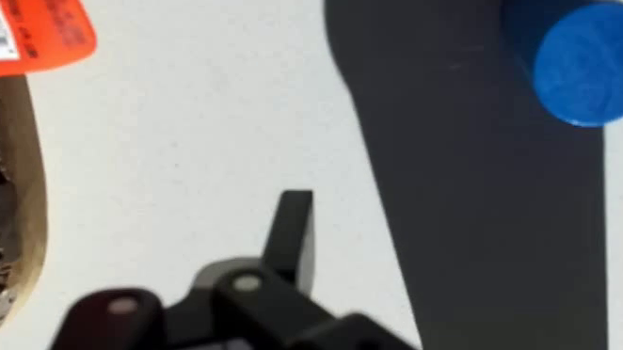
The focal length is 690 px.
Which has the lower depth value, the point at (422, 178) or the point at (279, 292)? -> The point at (279, 292).
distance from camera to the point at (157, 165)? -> 10 inches.
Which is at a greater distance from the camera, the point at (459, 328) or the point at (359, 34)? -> The point at (459, 328).
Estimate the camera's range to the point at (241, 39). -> 9 inches.
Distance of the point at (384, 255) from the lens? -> 10 inches.
